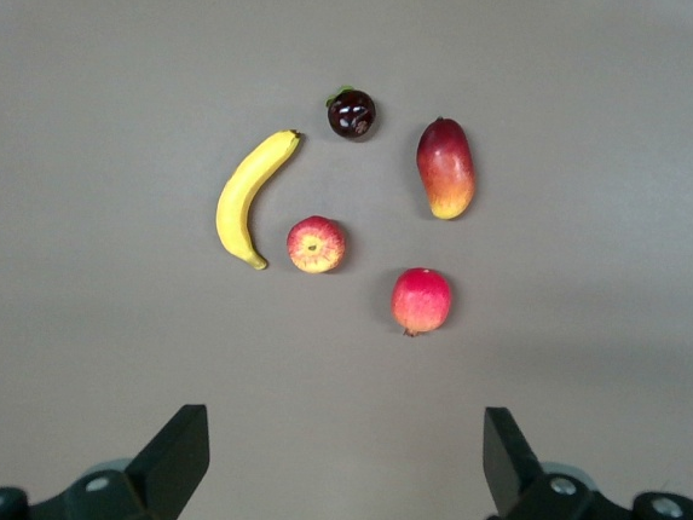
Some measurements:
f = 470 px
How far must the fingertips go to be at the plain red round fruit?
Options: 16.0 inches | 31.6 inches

16.0 inches

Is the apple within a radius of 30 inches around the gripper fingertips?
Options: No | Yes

Yes

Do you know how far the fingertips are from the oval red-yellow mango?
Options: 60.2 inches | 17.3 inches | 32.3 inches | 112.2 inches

17.3 inches

